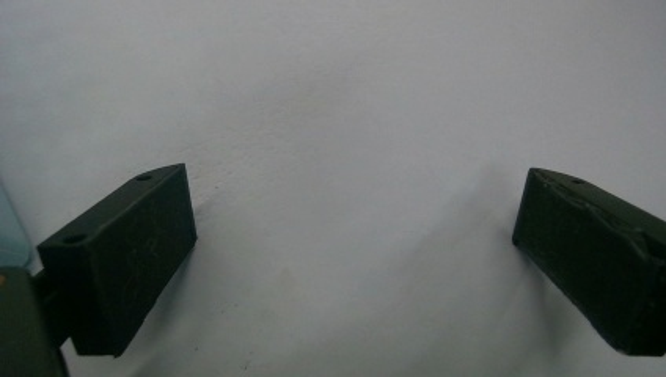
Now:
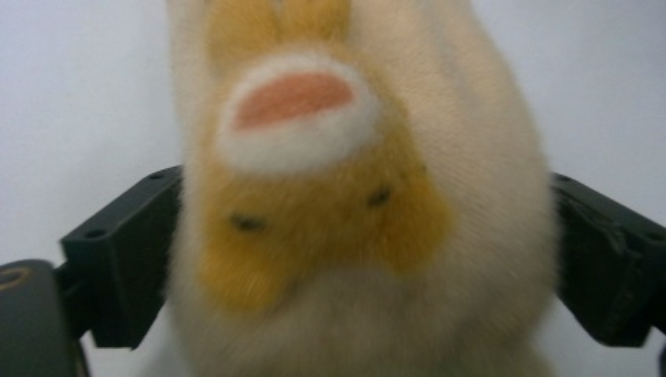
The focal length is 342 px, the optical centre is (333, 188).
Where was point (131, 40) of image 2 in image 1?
out of view
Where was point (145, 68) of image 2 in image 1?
out of view
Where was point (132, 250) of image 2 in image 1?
on the gripper
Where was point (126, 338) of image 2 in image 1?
on the gripper
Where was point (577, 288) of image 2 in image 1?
on the gripper
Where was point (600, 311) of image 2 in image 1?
on the gripper
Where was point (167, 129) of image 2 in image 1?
out of view
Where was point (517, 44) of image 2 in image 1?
out of view
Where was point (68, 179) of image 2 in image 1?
out of view
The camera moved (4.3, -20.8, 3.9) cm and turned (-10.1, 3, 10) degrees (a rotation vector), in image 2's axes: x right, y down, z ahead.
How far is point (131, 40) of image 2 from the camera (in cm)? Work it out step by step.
In image 1: out of view, so can't triangulate
Estimated depth ~ 12.6 cm
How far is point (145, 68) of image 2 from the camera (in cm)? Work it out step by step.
In image 1: out of view, so can't triangulate
Estimated depth ~ 12.3 cm
